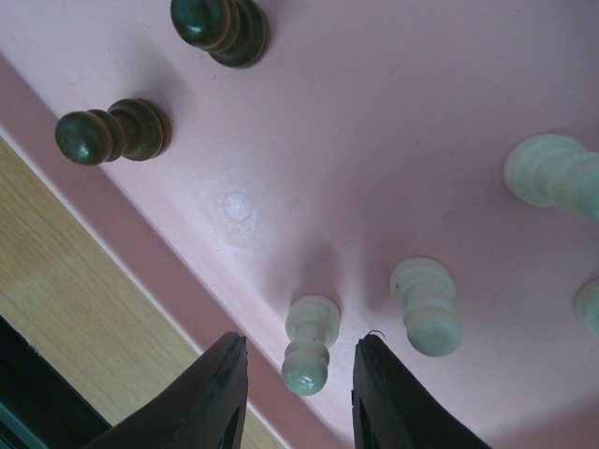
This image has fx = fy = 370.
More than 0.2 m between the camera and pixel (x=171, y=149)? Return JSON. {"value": false}
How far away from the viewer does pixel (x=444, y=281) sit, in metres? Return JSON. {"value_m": 0.092}
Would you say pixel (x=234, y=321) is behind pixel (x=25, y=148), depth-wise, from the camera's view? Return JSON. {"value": true}
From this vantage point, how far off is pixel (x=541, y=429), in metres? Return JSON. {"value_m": 0.106}
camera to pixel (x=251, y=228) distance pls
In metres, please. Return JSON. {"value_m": 0.105}
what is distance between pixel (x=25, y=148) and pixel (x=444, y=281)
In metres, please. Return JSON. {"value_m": 0.114}
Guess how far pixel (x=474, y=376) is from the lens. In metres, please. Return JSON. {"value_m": 0.108}
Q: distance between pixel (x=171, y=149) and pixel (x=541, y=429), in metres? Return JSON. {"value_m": 0.133}
